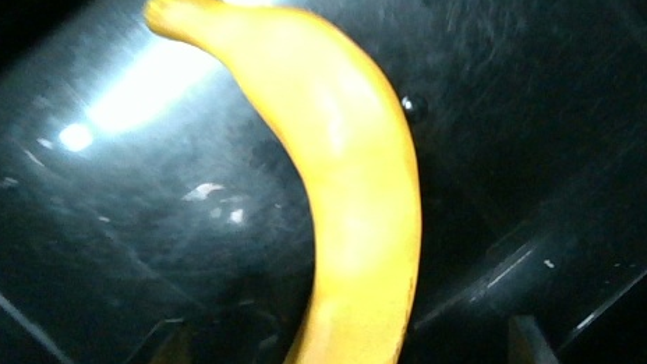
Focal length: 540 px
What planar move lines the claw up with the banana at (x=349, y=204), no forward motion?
0 mm to the left, 40 mm up
